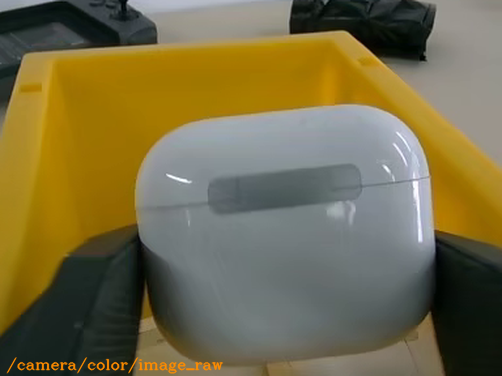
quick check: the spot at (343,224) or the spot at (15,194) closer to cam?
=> the spot at (343,224)
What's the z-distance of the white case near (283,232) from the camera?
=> 0.088 m
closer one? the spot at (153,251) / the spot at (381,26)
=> the spot at (153,251)
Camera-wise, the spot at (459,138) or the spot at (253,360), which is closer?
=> the spot at (253,360)
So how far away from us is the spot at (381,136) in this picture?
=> 0.091 m
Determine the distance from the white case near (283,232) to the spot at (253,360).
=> 0.024 m
